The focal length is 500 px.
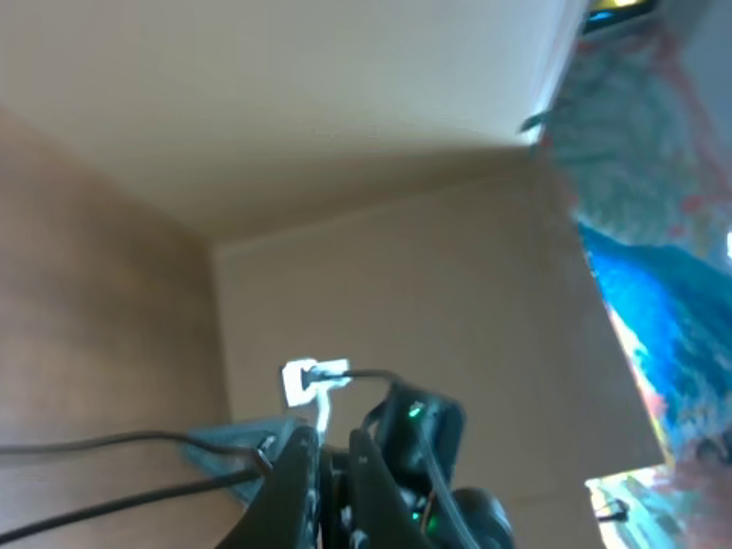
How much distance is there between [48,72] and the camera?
21.94 inches

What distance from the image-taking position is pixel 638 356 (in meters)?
2.26

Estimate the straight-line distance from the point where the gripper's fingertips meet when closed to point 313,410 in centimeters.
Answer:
34.4

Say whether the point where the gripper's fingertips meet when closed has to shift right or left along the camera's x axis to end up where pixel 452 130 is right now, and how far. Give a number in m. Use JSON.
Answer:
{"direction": "right", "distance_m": 0.162}

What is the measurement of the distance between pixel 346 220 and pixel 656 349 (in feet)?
5.97

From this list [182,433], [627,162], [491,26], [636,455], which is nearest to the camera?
[491,26]

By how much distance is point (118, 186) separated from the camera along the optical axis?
80.7 cm

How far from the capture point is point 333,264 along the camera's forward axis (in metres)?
1.07

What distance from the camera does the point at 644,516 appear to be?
2079 mm

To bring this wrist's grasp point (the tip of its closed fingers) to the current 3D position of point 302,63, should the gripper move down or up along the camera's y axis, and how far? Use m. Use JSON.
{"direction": "up", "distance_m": 0.316}

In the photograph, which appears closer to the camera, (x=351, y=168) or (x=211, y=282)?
(x=351, y=168)

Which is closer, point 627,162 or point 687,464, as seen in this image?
point 687,464

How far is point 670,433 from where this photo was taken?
215.0 cm

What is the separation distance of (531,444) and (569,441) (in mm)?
67

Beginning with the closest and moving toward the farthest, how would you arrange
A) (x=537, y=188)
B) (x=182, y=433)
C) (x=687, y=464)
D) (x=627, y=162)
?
(x=182, y=433), (x=537, y=188), (x=687, y=464), (x=627, y=162)

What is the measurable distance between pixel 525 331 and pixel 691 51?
2.42 meters

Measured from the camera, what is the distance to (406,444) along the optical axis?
401 mm

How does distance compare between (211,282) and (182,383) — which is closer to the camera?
(182,383)

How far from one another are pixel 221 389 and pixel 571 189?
213.6 centimetres

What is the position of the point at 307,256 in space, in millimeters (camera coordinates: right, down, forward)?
(-131, -39, 1082)

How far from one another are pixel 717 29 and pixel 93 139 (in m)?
2.84

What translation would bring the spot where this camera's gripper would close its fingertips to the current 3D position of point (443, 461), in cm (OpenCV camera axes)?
(6.9, 11.9, 31.4)

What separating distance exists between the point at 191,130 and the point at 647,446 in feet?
3.05

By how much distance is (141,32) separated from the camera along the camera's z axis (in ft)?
1.78

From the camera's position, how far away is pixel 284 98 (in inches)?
27.96

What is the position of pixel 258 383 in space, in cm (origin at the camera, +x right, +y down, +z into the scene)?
(-23.0, 23.2, 103.9)

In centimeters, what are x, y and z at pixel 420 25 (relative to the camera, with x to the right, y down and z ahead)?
(7.0, -32.6, 64.9)
